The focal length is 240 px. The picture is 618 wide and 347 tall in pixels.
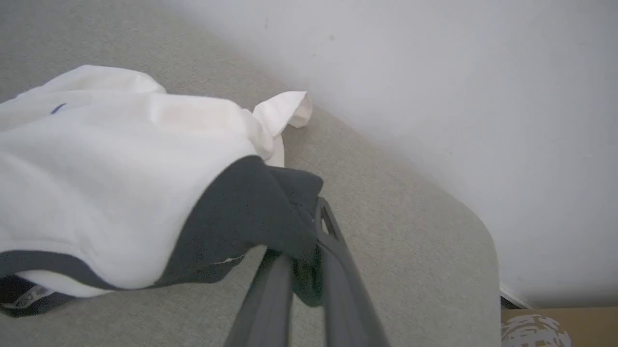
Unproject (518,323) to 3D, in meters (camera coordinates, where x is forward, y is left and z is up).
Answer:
(0.639, -0.598, -0.426)

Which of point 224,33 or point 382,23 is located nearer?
point 382,23

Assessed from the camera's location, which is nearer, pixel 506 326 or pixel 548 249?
pixel 548 249

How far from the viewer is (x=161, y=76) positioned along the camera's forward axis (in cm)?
28.9

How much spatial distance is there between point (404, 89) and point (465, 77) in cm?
9.1

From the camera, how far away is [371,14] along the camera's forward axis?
1.154 ft

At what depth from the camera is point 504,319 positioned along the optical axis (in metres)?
0.675

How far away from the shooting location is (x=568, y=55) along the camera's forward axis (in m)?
0.281

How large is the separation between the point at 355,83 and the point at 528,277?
694 mm

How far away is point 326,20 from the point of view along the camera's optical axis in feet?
1.266

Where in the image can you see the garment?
[120,192]

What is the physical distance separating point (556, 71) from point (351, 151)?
292mm

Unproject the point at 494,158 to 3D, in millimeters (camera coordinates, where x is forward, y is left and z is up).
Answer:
(431, -346, 26)

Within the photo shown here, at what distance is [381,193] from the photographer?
33.1 cm

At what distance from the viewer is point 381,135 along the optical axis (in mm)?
506

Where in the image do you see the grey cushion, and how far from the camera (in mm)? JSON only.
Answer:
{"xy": [411, 231], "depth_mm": 317}

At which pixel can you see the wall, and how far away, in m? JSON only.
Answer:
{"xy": [434, 73], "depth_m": 0.372}

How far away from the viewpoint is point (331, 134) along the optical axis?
0.354 m

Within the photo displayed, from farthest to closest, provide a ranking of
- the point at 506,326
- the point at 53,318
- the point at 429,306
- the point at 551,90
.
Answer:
the point at 506,326 > the point at 551,90 > the point at 429,306 > the point at 53,318

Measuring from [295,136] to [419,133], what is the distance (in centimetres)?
27.4
